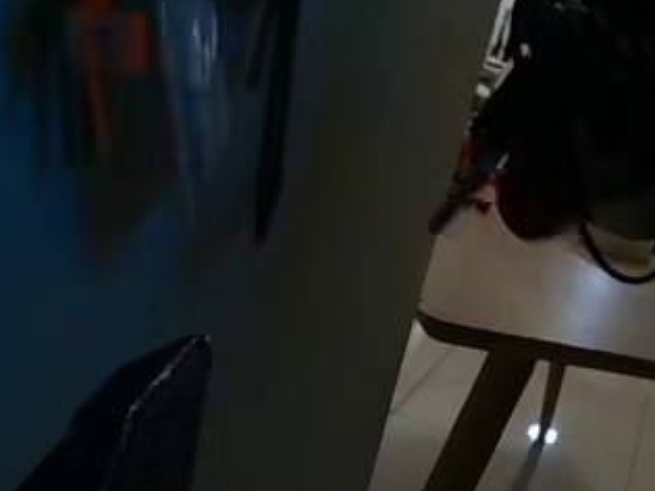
greater camera distance (the surface at (x=512, y=360), the surface at (x=48, y=46)): The surface at (x=512, y=360)
nearer to lens (the wooden table at pixel (x=562, y=329) / the surface at (x=38, y=113)): The surface at (x=38, y=113)
range the wooden table at pixel (x=562, y=329) to the surface at (x=512, y=360): 5.6 centimeters
sensor-to-surface at (x=7, y=132) distance: 21.2 centimeters
more distant of the surface at (x=200, y=256) / the surface at (x=626, y=313): The surface at (x=626, y=313)
